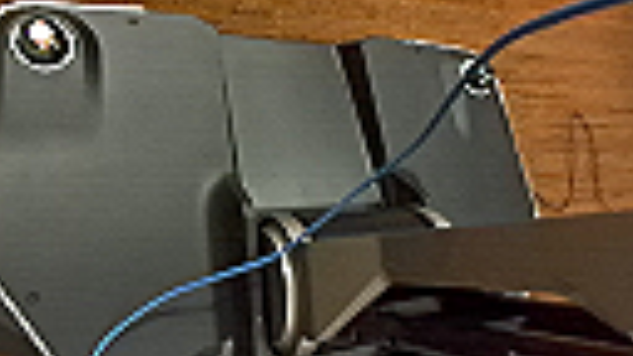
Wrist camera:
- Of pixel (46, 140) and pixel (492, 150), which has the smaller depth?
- pixel (46, 140)
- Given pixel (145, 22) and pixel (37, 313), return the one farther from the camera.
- pixel (145, 22)
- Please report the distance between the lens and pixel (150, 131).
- 16.9 inches
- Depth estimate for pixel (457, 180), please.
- 24.1 inches
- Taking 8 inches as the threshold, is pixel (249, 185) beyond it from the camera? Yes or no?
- yes
